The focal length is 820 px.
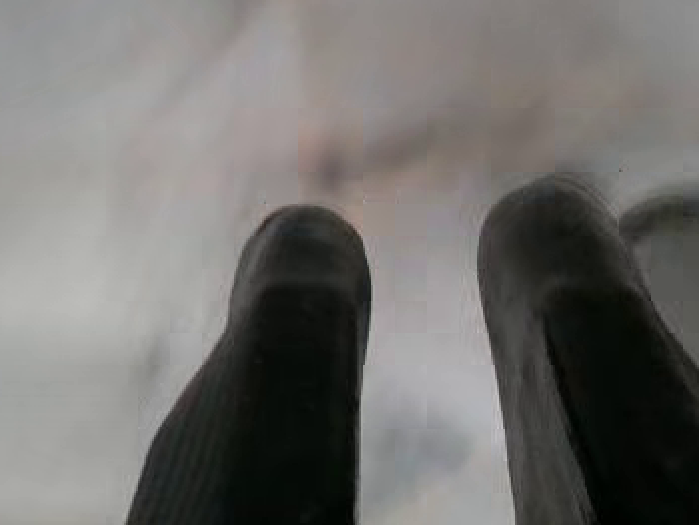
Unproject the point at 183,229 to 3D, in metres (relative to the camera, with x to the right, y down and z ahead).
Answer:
(-0.131, -0.027, 0.641)

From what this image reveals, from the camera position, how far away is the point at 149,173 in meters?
0.632

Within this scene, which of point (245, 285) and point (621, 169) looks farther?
point (621, 169)

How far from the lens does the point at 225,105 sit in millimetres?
609

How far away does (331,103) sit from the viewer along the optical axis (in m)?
0.601

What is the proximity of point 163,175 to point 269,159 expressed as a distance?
3.36 inches

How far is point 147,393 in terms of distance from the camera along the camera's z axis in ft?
2.301

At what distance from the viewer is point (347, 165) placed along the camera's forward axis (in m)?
0.613

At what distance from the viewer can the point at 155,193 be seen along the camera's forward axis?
0.636 metres

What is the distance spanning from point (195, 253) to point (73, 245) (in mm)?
106

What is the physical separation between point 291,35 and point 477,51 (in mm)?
137

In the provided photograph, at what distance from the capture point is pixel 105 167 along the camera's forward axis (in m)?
0.637

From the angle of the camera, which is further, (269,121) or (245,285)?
(269,121)

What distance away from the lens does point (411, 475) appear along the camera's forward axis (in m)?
0.674

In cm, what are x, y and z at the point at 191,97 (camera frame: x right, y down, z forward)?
(-12.0, -12.6, 61.1)

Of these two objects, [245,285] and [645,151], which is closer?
[245,285]

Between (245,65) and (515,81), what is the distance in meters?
0.201
